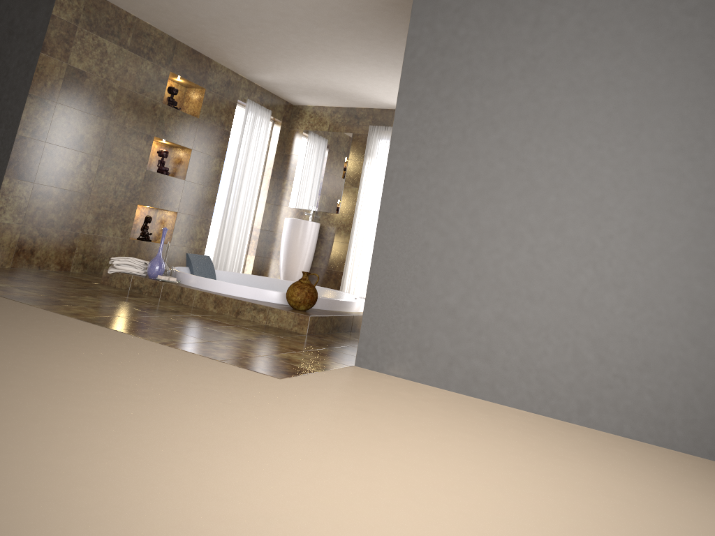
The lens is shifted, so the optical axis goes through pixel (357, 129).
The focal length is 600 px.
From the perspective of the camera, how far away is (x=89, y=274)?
5.52 m

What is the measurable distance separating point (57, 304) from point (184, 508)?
269cm

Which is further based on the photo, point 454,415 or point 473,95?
point 473,95

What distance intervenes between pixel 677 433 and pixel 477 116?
1671 millimetres

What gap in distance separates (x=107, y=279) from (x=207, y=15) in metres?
2.47

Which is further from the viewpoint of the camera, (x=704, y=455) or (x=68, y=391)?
(x=704, y=455)

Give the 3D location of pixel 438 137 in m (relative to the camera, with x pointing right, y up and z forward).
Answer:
(0.45, -0.05, 3.32)

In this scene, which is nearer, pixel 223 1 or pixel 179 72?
pixel 223 1

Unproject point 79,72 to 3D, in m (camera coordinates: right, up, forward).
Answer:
(-2.51, 0.51, 5.44)

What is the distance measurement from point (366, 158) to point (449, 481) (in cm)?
614

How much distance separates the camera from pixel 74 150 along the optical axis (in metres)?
5.44

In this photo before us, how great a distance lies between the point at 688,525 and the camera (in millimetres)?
1641

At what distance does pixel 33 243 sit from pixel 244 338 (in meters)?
2.71

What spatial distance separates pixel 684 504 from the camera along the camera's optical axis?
1817 mm

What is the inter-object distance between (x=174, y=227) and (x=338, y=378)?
426cm

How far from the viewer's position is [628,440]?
2540mm

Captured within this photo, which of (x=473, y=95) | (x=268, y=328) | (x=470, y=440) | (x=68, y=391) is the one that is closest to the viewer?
(x=68, y=391)

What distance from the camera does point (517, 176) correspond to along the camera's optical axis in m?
3.08

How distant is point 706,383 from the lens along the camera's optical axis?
8.24 feet

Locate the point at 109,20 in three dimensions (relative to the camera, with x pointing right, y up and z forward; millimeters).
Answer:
(-2344, 1027, 5698)

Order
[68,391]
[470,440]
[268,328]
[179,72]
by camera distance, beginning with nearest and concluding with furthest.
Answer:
[68,391] < [470,440] < [268,328] < [179,72]

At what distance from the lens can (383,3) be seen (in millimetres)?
4691

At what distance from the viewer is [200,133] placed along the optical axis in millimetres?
6879
